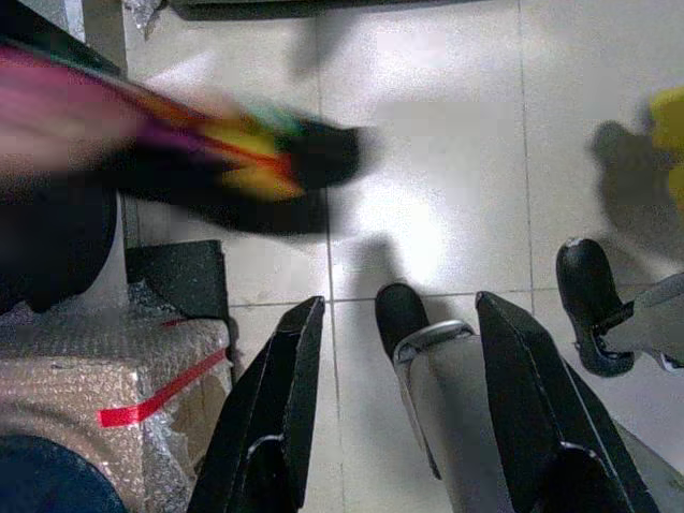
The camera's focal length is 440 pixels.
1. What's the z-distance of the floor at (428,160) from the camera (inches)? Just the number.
23.9
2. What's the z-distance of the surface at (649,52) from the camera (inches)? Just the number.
22.7
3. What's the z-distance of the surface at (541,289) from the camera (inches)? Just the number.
24.0
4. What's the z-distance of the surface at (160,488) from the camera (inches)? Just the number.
16.3
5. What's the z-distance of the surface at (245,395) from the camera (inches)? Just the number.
3.1
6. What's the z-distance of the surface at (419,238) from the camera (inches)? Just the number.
24.3
